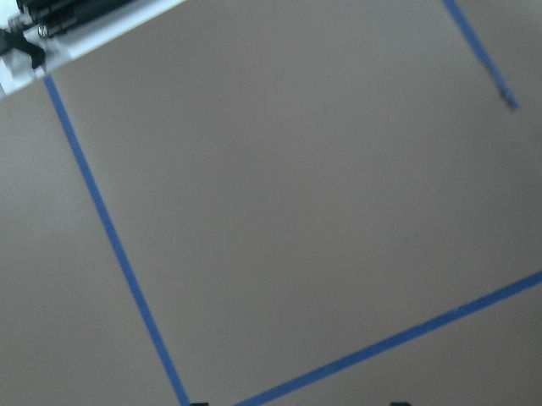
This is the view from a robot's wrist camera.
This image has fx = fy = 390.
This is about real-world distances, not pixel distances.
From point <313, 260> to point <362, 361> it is 102 mm.
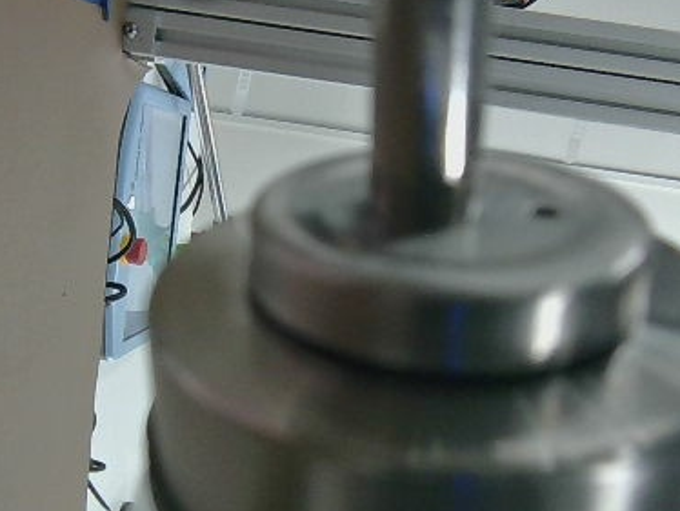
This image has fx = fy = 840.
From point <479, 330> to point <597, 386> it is 35 mm.
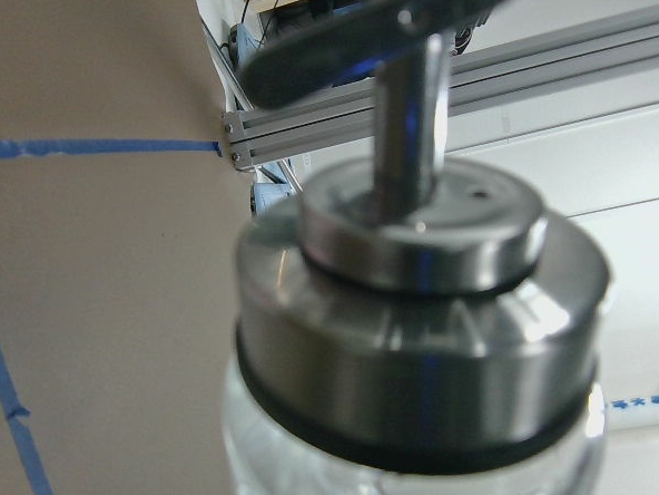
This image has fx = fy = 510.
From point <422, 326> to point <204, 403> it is 294 mm.
